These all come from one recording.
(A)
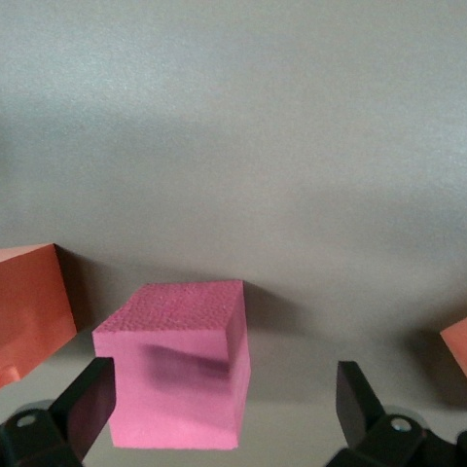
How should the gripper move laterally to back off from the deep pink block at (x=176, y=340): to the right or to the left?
right

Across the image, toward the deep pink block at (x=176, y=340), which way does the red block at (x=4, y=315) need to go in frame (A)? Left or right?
right

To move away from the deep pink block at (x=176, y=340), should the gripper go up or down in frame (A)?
down

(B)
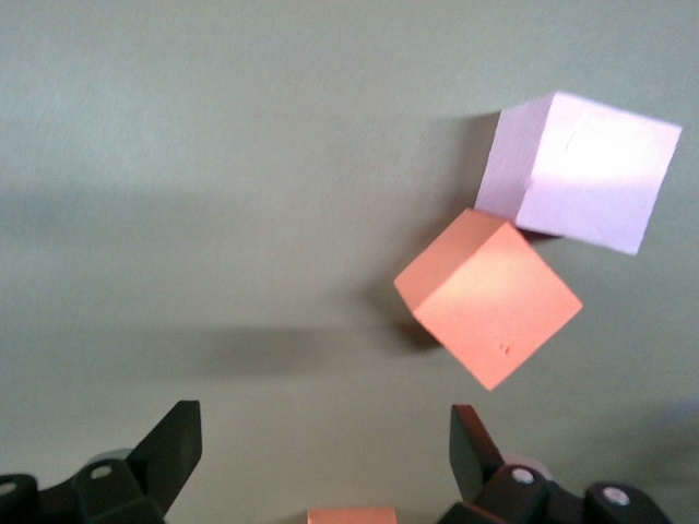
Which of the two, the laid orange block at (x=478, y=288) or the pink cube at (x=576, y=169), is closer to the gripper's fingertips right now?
the laid orange block

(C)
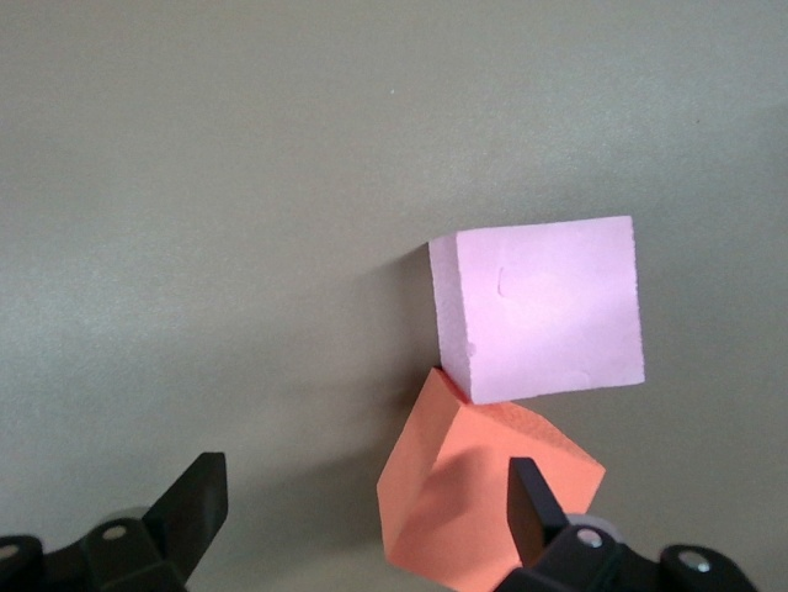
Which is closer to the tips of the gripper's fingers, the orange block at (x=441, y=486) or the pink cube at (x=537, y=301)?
the orange block

